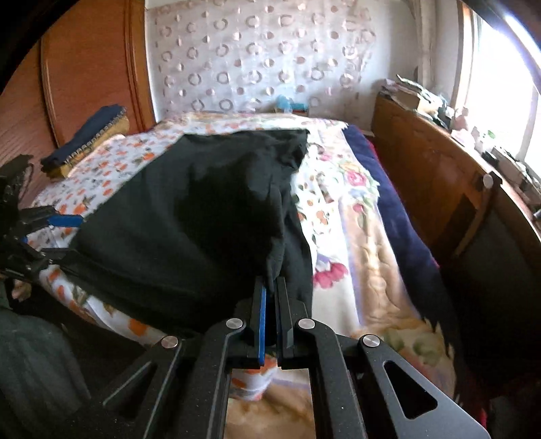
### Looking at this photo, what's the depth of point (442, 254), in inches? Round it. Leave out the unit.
37

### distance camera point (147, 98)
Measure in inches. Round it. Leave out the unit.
65

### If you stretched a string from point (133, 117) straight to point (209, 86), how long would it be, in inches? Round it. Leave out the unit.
40

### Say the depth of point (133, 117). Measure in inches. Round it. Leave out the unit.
40

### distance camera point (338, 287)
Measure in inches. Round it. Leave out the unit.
17

